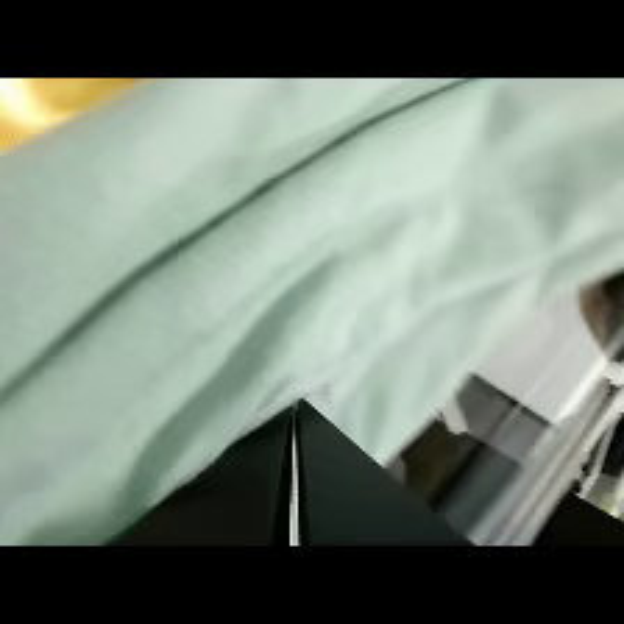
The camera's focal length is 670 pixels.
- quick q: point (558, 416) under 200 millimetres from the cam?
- nope
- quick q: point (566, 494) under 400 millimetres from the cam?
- nope
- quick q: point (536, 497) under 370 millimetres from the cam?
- nope
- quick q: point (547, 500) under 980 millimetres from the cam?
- yep
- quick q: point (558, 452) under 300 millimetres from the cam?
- nope
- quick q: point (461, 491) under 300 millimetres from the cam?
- nope
